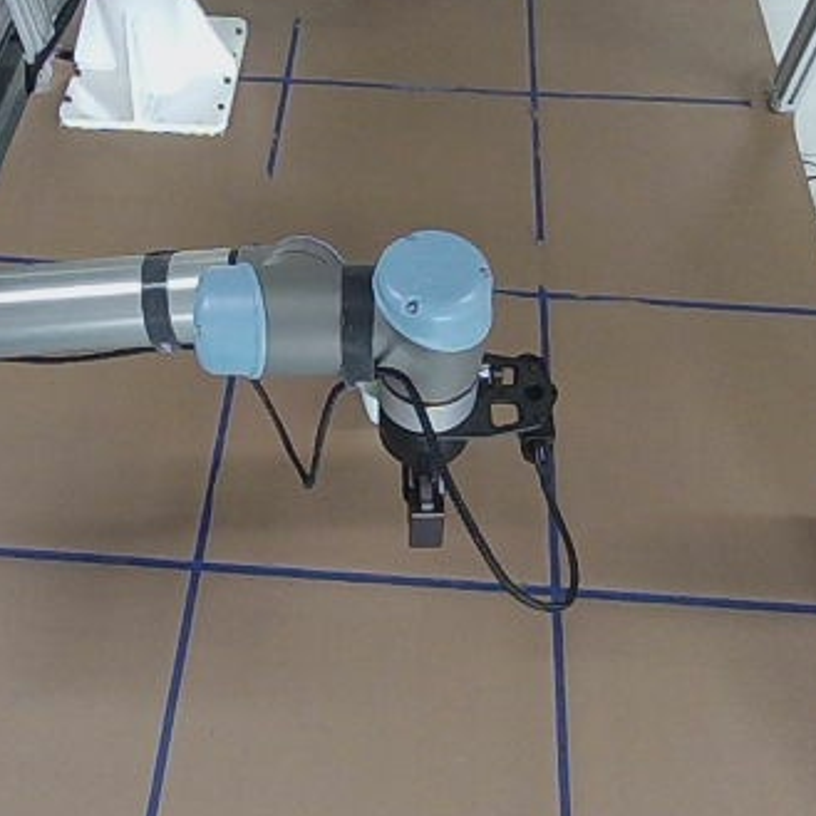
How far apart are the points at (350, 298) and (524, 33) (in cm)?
110.5
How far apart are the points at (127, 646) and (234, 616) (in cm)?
11.5
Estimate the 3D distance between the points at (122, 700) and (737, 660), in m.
0.64
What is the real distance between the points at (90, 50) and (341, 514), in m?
0.86
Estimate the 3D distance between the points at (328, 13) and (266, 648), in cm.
105.9
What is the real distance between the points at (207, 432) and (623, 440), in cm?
50.7
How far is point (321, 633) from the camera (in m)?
0.98
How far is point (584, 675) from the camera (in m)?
0.95
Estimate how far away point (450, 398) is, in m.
0.64
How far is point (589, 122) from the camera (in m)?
1.43
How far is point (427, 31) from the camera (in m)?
1.57
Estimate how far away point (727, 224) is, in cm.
130.6
